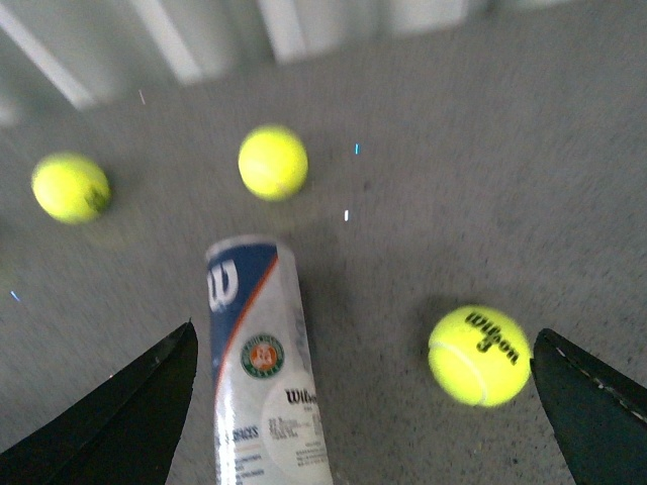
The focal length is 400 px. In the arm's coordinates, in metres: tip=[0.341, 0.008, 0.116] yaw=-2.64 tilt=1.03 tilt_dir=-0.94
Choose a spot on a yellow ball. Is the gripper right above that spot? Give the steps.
Yellow ball: at (479, 351)
Where the gripper would land: (397, 423)
Gap right in the image: about 0.057 m
Gap up in the image: about 0.038 m
Image right, in the arm's axes = (cos(yaw), sin(yaw)) = (cos(-2.64), sin(-2.64)) = (-0.877, -0.481)
Image up, in the arm's axes = (-sin(yaw), cos(yaw)) = (0.481, -0.877)
Move = gap right * image right + gap up * image up = 0.057 * (-0.877, -0.481) + 0.038 * (0.481, -0.877) = (-0.032, -0.061) m
Target = tip + move = (0.341, 0.008) + (-0.032, -0.061) = (0.309, -0.053) m
Distance to move = sqrt((-0.032)^2 + (-0.061)^2) = 0.069 m
Lined up (within 0.02 m)? 0.069 >= 0.02, so no
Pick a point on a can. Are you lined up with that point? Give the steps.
Can: at (268, 431)
Where the gripper would land: (397, 423)
Gap right in the image: about -0.080 m
Gap up in the image: about -0.011 m
Image right, in the arm's axes = (cos(yaw), sin(yaw)) = (cos(-2.64), sin(-2.64)) = (-0.877, -0.481)
Image up, in the arm's axes = (-sin(yaw), cos(yaw)) = (0.481, -0.877)
Move = gap right * image right + gap up * image up = -0.080 * (-0.877, -0.481) + (-0.011) * (0.481, -0.877) = (0.065, 0.048) m
Target = tip + move = (0.341, 0.008) + (0.065, 0.048) = (0.406, 0.056) m
Distance to move = sqrt(0.065^2 + 0.048^2) = 0.081 m
Lined up (within 0.02 m)? 0.081 >= 0.02, so no
